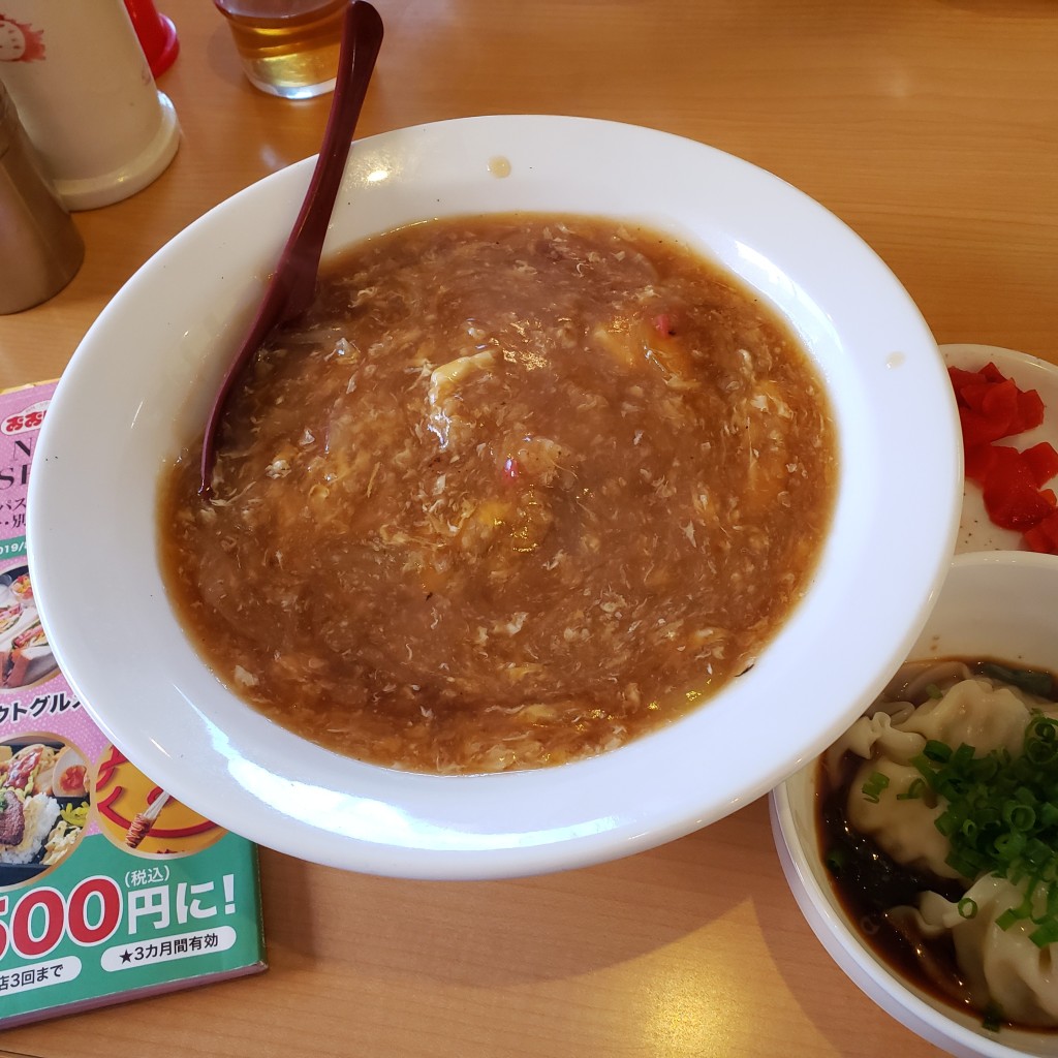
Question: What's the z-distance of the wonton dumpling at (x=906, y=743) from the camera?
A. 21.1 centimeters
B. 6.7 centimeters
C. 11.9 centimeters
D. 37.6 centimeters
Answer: D

